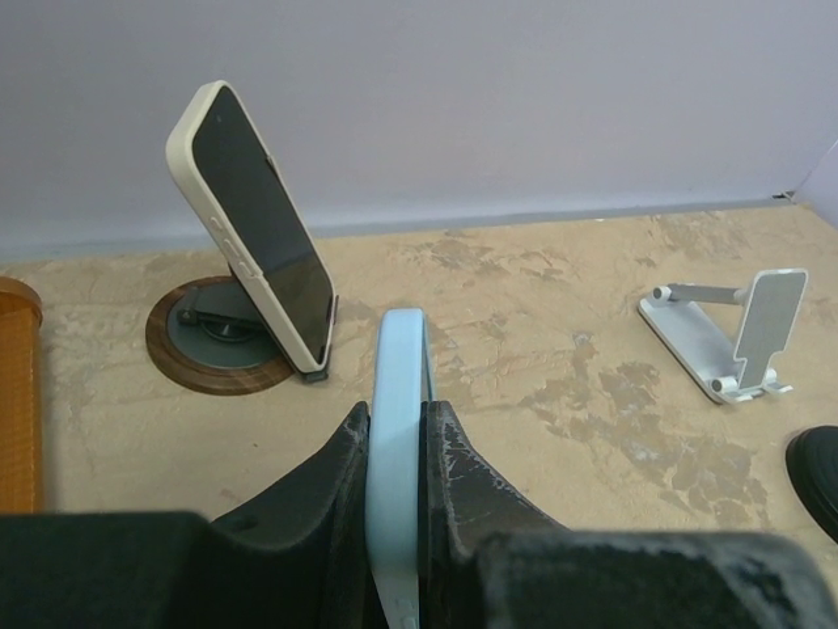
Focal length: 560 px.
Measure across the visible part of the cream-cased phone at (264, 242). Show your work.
Physical size ≈ 15.3 cm
Edges: (188, 106), (328, 355)
Apparent size = √((328 − 188)² + (355 − 106)²) = 286 px
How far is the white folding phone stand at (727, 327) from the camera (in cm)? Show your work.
Physical size ≈ 8.8 cm
Edges: (722, 287), (738, 401)
Apparent size = √((738 − 722)² + (401 − 287)²) = 115 px
Distance from the camera = focal length × physical size / apparent size = 560 × 8.8 / 115 = 42.9 cm
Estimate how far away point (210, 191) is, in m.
0.235
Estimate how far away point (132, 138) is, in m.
0.347
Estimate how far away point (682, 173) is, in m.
0.663
